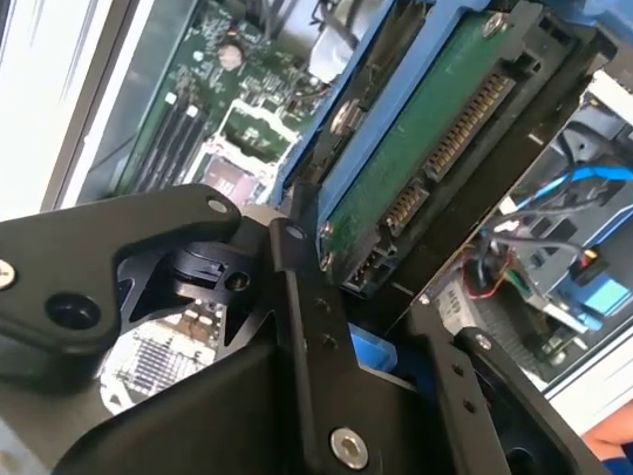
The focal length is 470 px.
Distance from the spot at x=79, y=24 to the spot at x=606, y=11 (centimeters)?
45cm
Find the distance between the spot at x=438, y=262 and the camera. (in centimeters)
11cm
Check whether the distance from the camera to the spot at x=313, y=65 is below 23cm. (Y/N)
N
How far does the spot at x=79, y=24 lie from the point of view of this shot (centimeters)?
42cm
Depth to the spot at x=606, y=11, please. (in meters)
0.08m
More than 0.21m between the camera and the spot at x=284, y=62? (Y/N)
Y
